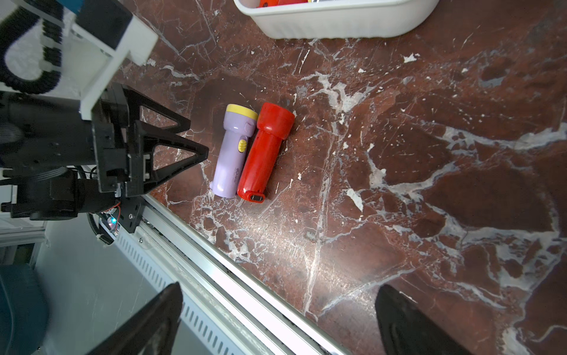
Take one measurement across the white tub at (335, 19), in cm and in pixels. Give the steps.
True size ≈ 19.2 cm
Edges: (252, 19), (425, 19)
Size in the image = 425 - 252 = 173 px
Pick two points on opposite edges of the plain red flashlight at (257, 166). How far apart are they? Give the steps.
True size ≈ 11.6 cm
Edges: (245, 199), (280, 107)
Size in the image = √((280 - 245)² + (199 - 107)²) = 98 px
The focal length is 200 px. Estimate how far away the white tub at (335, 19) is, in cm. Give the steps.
Distance from the camera = focal length · true size / size in the image = 200 · 19.2 / 173 = 22.2 cm
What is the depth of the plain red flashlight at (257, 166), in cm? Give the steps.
Distance from the camera = focal length · true size / size in the image = 200 · 11.6 / 98 = 23.7 cm
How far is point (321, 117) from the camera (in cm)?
26.2
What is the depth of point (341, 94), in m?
0.253
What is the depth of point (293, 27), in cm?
25.0
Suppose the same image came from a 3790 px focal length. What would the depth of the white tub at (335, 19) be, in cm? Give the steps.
Distance from the camera = focal length · true size / size in the image = 3790 · 19.2 / 173 = 420.6 cm
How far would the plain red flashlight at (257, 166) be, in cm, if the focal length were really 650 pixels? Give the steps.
Distance from the camera = focal length · true size / size in the image = 650 · 11.6 / 98 = 76.9 cm
